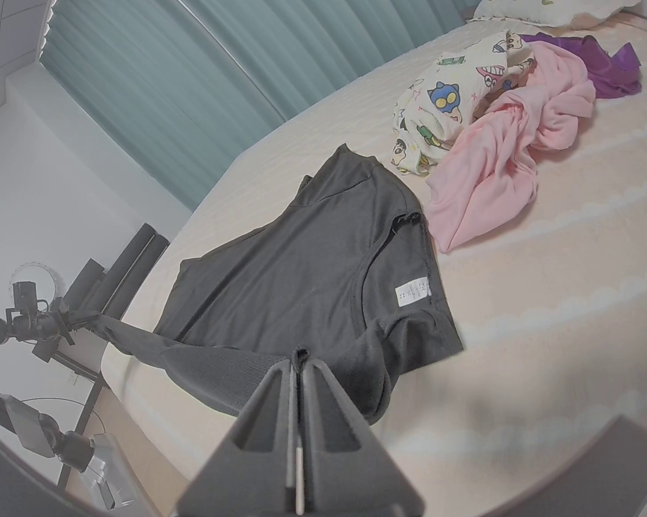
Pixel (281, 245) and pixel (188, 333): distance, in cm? 22.3 centimeters
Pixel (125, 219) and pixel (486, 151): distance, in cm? 263.8 centimeters
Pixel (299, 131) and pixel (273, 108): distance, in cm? 87.8 centimeters
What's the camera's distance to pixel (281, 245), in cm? 36.3 centimeters
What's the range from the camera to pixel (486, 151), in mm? 174 millimeters
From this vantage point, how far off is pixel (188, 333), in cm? 34.8 centimeters
